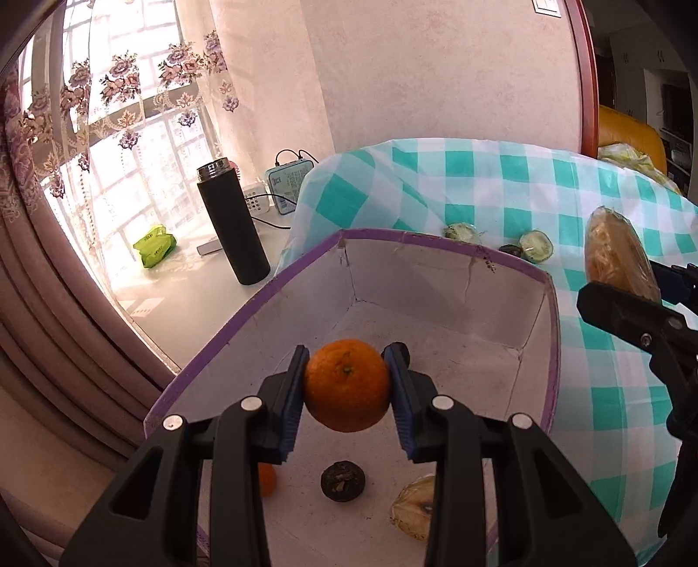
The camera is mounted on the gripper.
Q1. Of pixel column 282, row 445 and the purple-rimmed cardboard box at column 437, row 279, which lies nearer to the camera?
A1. Pixel column 282, row 445

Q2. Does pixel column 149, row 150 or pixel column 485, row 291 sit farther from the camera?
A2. Pixel column 149, row 150

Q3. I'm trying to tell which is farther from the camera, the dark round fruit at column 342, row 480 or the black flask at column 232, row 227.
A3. The black flask

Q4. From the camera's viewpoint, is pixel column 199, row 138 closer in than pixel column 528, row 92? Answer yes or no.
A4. No

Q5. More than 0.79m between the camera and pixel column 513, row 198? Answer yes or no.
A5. No

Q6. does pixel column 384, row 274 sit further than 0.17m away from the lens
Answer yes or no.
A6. Yes

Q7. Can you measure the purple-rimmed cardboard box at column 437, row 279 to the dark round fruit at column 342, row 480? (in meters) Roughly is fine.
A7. 0.23m

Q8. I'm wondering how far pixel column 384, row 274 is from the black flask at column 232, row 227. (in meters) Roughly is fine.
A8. 0.24m

